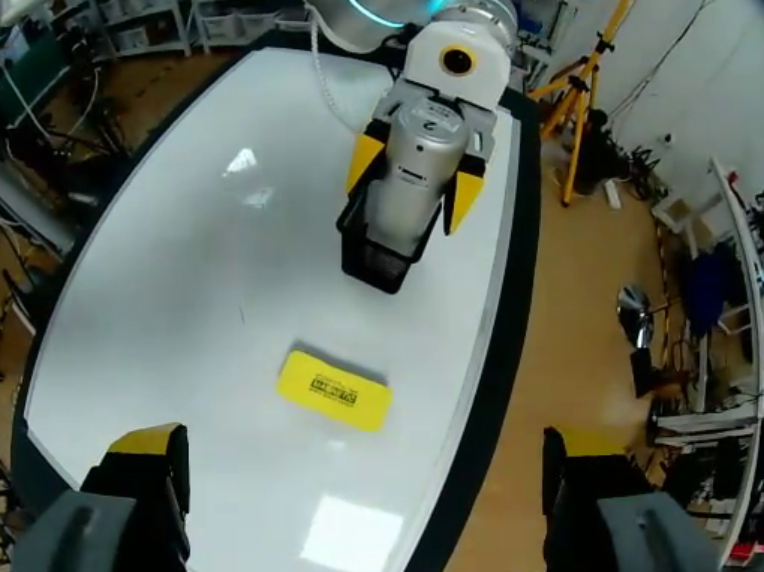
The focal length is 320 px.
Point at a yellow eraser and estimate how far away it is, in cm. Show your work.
Pixel: (313, 384)
Endpoints: (281, 370), (385, 413)
Size in the image = sqrt((385 - 281)^2 + (413 - 370)^2) = 113 px
Real size ≈ 11.0 cm
Depth = focal length * real size / size in the image = 320 * 11.0 / 113 = 31.2 cm
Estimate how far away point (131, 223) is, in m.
0.363
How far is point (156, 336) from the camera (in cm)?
31.8
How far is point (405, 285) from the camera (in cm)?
36.3
